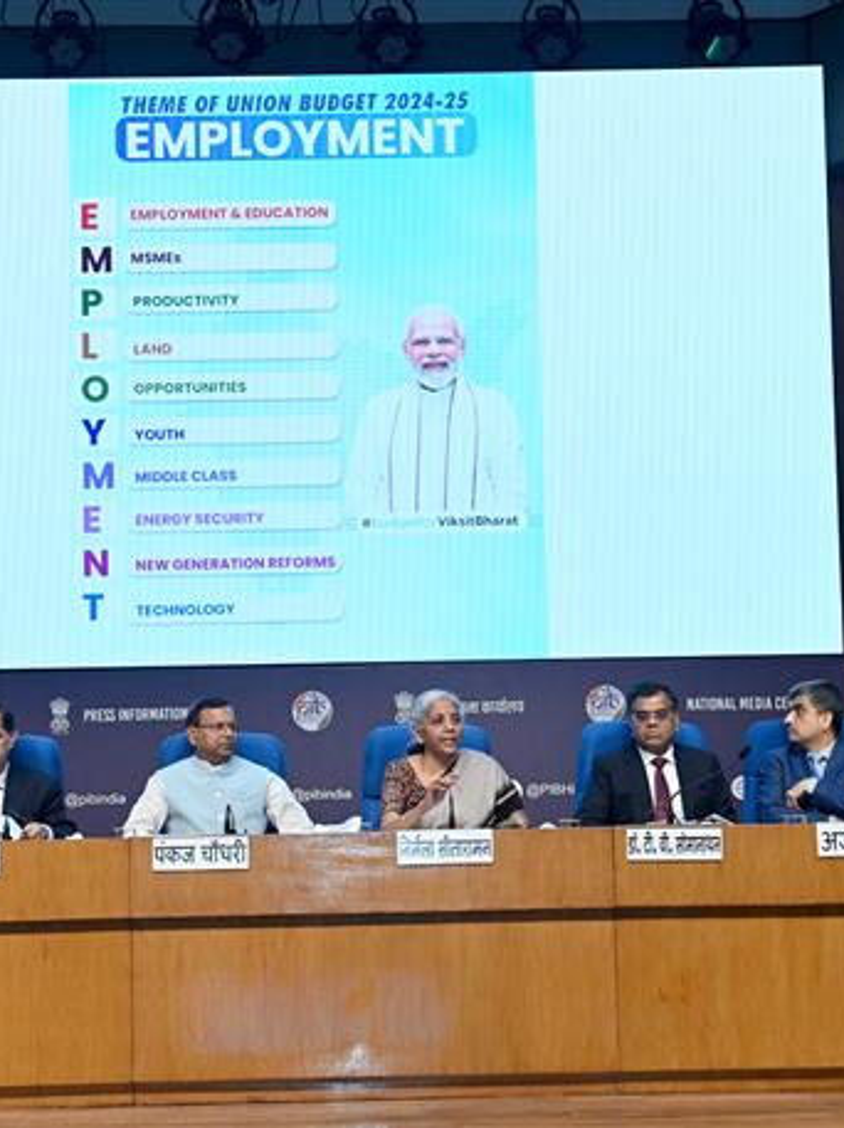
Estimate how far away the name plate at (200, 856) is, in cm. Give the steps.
Opposite edges: (150, 855), (250, 853)
Actual size ≈ 25.6 cm
Apparent size = √((250 − 150)² + (855 − 853)²) = 100 px
Focal length ≈ 1960 px
Distance from the camera = focal length × actual size / apparent size = 1960 × 25.6 / 100 = 501.8 cm
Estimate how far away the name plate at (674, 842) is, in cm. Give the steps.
Opposite edges: (624, 846), (724, 844)
Actual size ≈ 25.5 cm
Apparent size = √((724 − 624)² + (846 − 844)²) = 100 px
Distance from the camera = focal length × actual size / apparent size = 1960 × 25.5 / 100 = 499.8 cm
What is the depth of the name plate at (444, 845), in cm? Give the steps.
Opposite edges: (394, 848), (495, 847)
Actual size ≈ 25.8 cm
Apparent size = √((495 − 394)² + (848 − 847)²) = 101 px
Distance from the camera = focal length × actual size / apparent size = 1960 × 25.8 / 101 = 500.7 cm
